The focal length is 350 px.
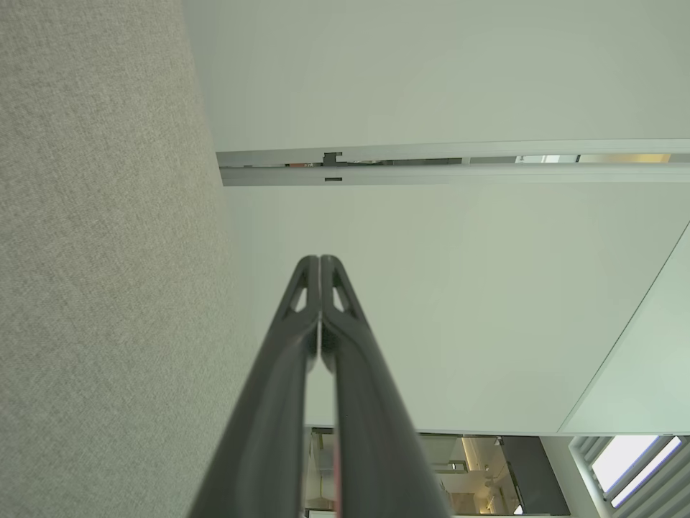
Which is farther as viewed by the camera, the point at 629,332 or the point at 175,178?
the point at 629,332

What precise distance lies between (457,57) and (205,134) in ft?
1.497

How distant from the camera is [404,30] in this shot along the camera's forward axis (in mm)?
550

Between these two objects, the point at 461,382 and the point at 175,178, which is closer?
the point at 175,178

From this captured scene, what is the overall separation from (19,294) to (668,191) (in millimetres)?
991

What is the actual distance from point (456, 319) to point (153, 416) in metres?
0.795

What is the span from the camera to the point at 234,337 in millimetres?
408

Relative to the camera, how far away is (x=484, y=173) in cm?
70.4

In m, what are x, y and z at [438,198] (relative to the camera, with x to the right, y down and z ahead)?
(0.191, -0.126, 0.736)

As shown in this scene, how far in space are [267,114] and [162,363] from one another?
1.652 ft

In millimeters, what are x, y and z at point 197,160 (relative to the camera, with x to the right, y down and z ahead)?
(-136, -91, 309)

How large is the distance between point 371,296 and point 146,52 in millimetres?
726

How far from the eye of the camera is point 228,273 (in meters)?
0.393

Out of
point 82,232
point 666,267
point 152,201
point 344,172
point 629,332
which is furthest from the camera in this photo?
point 629,332

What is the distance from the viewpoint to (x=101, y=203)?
0.603ft

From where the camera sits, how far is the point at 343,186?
0.712 metres

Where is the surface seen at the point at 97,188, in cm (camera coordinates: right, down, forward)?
(-13.8, -3.9, 18.0)

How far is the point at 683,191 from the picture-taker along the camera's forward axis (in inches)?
28.67

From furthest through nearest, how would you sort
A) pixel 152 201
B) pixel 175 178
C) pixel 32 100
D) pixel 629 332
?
pixel 629 332 → pixel 175 178 → pixel 152 201 → pixel 32 100

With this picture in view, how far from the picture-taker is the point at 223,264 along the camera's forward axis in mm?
372

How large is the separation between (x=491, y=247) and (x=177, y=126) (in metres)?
0.699

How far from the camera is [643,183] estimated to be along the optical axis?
72.0cm

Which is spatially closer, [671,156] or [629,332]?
[671,156]
